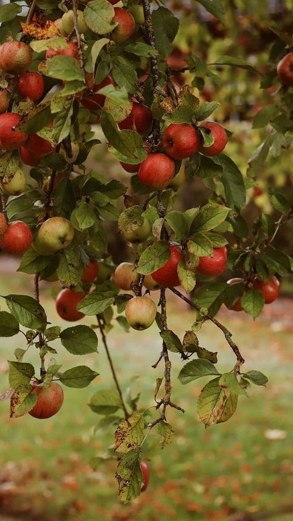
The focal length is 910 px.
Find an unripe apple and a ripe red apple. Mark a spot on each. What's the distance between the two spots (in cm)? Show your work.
Unripe apple: pixel (47, 400), depth ~ 145.1 cm
Ripe red apple: pixel (169, 269), depth ~ 138.4 cm
Offset in the image plane ~ 28.7 cm
Depth offset = 145.1 - 138.4 = 6.7 cm
Distance = sqrt(offset in the image plane**2 + depth offset**2) = sqrt(28.7**2 + 6.7**2) = 29.5 cm
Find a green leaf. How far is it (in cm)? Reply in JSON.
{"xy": [130, 475], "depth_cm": 132.1}
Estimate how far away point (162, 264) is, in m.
1.344
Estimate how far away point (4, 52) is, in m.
1.352
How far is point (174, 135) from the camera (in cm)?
137.8
